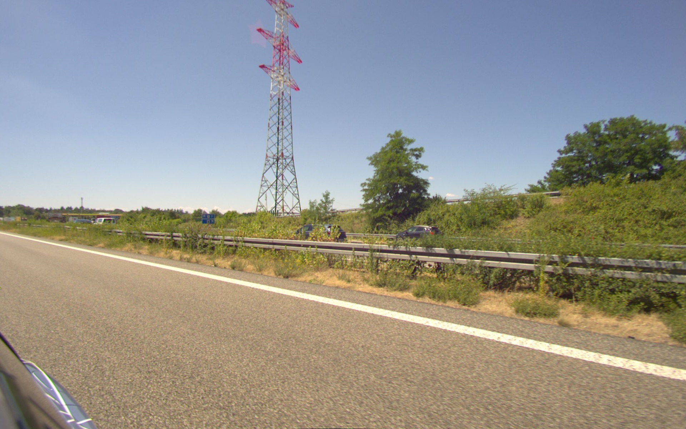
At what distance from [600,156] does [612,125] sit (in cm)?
394

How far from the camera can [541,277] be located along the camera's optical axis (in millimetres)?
6468

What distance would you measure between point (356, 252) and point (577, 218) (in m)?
27.5

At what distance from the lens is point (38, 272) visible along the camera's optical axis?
33.7 ft

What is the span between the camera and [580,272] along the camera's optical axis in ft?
19.7

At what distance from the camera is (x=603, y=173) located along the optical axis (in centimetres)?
3757

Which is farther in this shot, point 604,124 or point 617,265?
point 604,124

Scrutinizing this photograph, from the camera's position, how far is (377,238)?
31.0 feet

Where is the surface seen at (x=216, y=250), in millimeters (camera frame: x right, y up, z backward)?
(-4434, -1335, -13037)

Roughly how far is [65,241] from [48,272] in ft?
60.0

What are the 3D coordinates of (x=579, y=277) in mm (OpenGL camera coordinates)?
(4122, -1057, -6080)

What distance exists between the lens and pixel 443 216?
3701 centimetres

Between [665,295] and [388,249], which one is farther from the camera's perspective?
[388,249]

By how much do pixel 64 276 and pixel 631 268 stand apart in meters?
12.6

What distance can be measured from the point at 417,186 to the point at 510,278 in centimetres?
3441

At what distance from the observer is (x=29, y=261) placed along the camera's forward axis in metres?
13.2

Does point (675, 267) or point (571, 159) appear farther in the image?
point (571, 159)

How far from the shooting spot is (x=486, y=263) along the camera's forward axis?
22.9ft

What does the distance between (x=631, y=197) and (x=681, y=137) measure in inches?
536

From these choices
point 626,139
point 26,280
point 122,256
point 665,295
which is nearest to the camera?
point 665,295

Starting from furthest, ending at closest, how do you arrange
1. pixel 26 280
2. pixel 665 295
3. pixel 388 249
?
pixel 26 280, pixel 388 249, pixel 665 295

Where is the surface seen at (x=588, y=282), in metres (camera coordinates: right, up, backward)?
(4.17, -1.12, -5.94)

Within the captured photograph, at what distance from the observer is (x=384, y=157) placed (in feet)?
133
